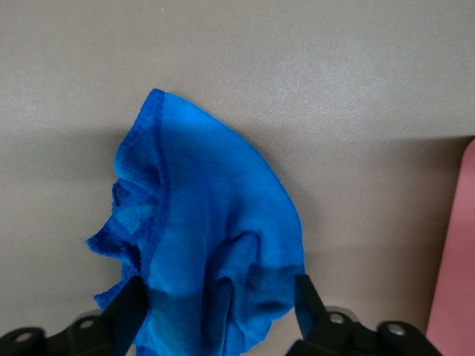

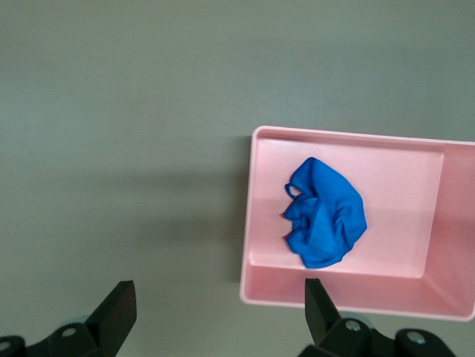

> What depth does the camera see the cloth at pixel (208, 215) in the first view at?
143mm
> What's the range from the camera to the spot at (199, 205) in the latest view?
482mm
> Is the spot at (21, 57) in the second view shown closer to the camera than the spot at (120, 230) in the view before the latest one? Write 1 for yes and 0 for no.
0
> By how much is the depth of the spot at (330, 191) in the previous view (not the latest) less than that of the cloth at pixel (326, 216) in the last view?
261mm
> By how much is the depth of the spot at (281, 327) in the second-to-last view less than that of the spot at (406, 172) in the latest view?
273mm
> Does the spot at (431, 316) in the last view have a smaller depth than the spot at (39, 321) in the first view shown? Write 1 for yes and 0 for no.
0
